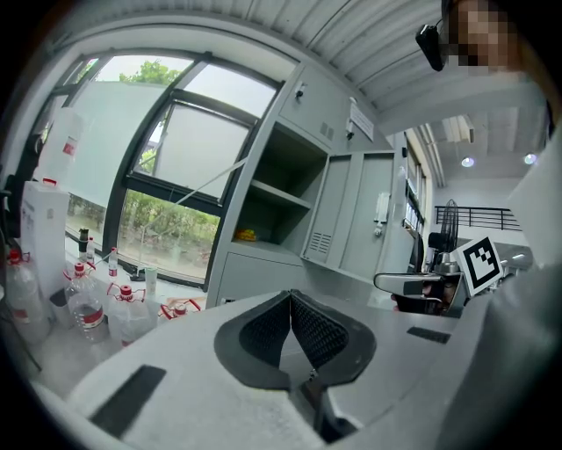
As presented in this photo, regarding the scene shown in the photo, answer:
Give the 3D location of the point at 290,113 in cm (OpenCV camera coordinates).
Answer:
(1.9, -40.7, 40.0)

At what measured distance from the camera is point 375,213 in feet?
1.132

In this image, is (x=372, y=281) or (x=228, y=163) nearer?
(x=372, y=281)

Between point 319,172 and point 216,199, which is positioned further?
point 216,199

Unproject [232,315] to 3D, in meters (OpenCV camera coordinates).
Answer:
(-0.032, 0.054, 0.068)

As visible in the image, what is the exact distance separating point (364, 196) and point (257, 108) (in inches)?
52.24

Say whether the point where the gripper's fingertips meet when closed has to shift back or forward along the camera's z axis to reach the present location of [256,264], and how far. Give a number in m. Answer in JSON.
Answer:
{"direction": "forward", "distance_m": 0.282}

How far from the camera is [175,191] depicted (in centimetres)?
79.3

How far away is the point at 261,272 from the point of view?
39.9 centimetres

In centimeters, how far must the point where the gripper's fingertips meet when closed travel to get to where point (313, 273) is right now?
41.3

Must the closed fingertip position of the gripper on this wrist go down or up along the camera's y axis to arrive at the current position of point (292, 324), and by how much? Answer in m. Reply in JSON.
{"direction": "down", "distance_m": 0.031}

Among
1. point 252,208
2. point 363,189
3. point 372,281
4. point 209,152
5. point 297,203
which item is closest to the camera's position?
point 372,281

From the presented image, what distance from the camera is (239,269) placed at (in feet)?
1.213

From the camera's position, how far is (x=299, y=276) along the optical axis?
46.1 centimetres

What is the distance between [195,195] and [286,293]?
106.4 cm

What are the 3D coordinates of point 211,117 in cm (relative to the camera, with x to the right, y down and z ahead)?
(-65.8, -96.5, 89.8)

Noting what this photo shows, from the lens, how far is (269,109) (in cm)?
99.2

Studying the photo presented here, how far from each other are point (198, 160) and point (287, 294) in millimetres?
1226

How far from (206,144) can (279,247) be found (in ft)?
3.463

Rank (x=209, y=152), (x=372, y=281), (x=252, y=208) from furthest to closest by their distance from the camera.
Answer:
1. (x=209, y=152)
2. (x=252, y=208)
3. (x=372, y=281)

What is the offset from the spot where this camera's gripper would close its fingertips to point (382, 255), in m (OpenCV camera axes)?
(0.250, 0.026, 0.192)

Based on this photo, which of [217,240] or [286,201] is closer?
[286,201]

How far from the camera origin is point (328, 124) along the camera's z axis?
1.562 ft

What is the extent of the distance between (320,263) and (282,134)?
47.2cm

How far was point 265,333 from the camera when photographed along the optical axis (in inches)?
2.81

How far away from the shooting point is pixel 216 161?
38.16 inches

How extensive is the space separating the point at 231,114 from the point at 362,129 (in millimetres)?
1057
